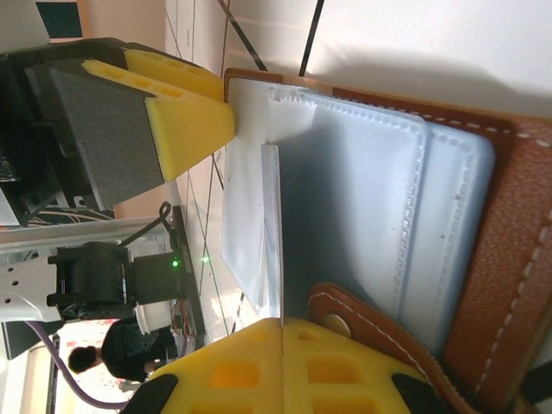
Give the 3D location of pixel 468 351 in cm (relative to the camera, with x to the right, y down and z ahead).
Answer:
(3.4, 2.5, 6.0)

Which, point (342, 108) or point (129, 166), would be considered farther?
point (129, 166)

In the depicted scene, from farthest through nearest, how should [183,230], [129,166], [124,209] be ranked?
[124,209], [183,230], [129,166]

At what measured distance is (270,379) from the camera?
61 mm

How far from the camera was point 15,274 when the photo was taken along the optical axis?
36.9 centimetres

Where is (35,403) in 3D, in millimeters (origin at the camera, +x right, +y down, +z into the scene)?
(-1806, 1471, 2557)

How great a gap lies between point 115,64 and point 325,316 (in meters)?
0.158

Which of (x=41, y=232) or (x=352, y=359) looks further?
(x=41, y=232)

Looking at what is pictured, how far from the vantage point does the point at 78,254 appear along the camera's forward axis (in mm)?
396

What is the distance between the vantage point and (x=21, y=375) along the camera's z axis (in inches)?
103.55

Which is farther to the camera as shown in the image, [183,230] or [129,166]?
[183,230]

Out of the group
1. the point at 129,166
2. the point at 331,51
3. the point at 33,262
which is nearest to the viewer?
the point at 331,51

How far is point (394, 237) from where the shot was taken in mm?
72

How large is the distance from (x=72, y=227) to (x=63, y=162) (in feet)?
2.049

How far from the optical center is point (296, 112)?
0.106 meters

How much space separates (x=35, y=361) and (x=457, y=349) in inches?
137.80

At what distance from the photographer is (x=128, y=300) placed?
406 mm

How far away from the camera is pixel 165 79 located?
172 millimetres

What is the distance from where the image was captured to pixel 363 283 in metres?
0.083

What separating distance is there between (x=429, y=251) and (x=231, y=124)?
0.361ft

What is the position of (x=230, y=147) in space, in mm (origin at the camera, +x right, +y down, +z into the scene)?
(-22, -28, 165)

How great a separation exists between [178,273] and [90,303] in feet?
0.338

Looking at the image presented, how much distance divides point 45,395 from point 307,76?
11.109 feet
